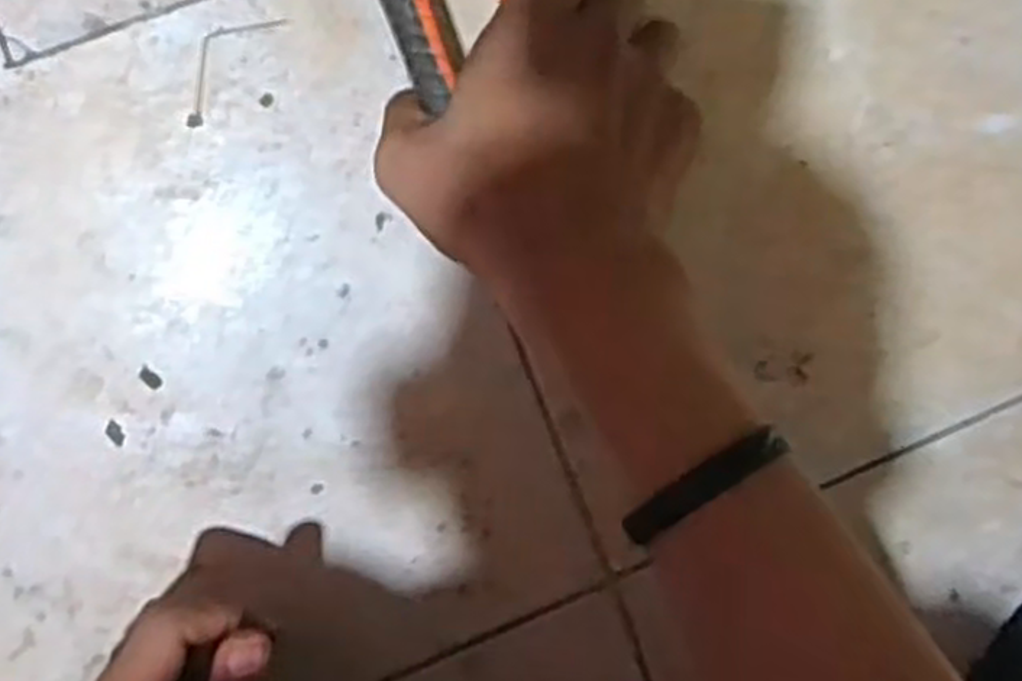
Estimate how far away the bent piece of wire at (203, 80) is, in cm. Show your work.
Edge pixels: (276, 19), (187, 127)
True size ≈ 6.0 cm
Size in pixels = √((276 − 187)² + (127 − 19)²) = 140 px
Focal length ≈ 1090 px
Distance from the camera = focal length × true size ÷ size in pixels = 1090 × 6.0 ÷ 140 = 46.7 cm
